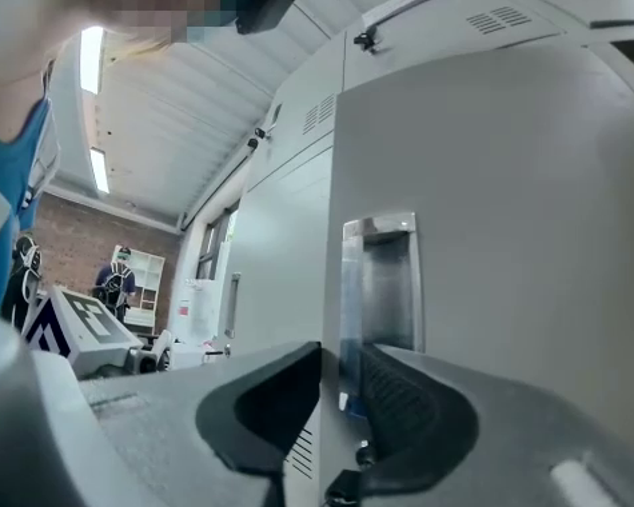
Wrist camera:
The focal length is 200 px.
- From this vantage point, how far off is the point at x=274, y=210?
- roughly 30.3 cm
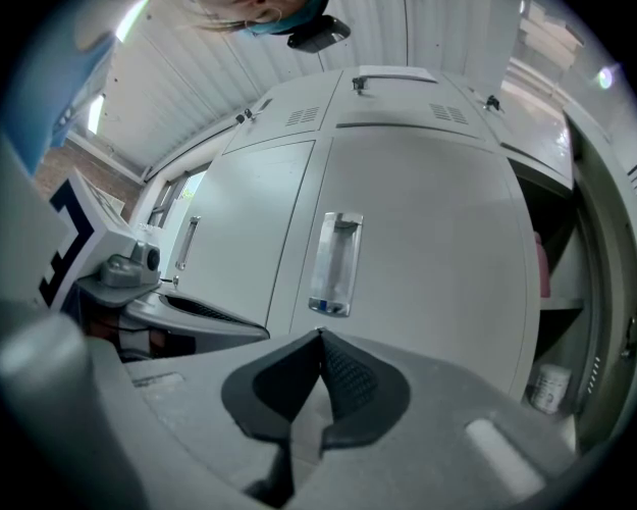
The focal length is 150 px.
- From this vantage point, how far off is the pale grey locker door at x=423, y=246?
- roughly 13.6 cm
